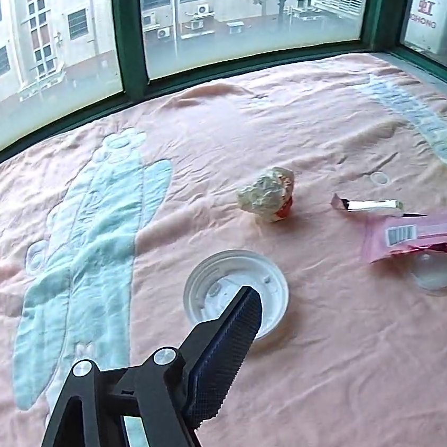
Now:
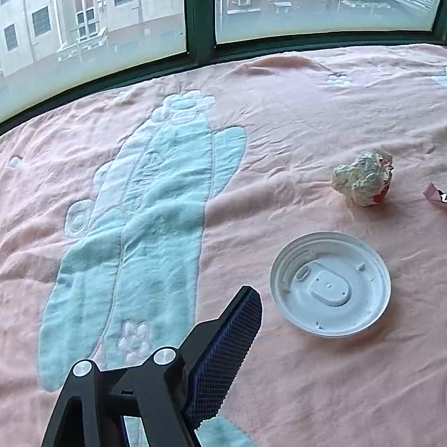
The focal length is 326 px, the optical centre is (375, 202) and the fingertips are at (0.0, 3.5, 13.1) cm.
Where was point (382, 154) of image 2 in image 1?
[282, 171]
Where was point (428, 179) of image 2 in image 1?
[336, 189]
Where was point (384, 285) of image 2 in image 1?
[283, 294]
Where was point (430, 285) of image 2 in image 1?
[332, 291]
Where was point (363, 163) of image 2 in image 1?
[261, 182]
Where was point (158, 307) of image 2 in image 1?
[101, 328]
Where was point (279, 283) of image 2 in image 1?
[193, 299]
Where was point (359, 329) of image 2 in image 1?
[258, 337]
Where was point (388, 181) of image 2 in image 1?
[287, 196]
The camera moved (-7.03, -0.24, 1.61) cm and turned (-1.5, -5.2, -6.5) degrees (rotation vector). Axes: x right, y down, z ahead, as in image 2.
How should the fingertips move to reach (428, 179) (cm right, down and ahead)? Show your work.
Match in image 1: (336, 189)
Lens distortion: small
Without the rotation = (336, 189) rotated by (1.5, 5.2, 6.5) degrees = (368, 178)
Disparity in x = 368 − 428 = -60 px
Pixels from centre = 368 − 375 = -7 px
Depth = (focal length × move right − pixels from centre × move ahead) ÷ disparity = (326 × (-7.03) − (-7) × 1.61) ÷ (-60) = (-2291.78 − (-11.27)) ÷ (-60) = -2280.51 ÷ (-60) = 38.0 cm
Right of the camera = (x − centre x) × depth ÷ focal length = (428 − 375) × 38.0 ÷ 326 = 6.2 cm
Down from the camera = (y − centre y) × depth ÷ focal length = (179 − 202) × 38.0 ÷ 326 = -2.7 cm
Offset = (right, down, depth) − fingertips = (6.2, -2.7, 38.0) − (0.0, 3.5, 13.1) = (6.2, -6.2, 24.9) cm
Between the fingers? no
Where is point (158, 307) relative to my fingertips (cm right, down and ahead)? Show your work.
Match in image 1: (101, 328)
Lens distortion: too large to triangulate
Depth ≈ 21.5 cm
Right of the camera ≈ -17.9 cm
Down from the camera ≈ 8.7 cm
Offset = (right, down, depth) − fingertips = (-17.9, 8.7, 21.5) − (0.0, 3.5, 13.1) = (-17.9, 5.2, 8.4) cm
Between the fingers? no
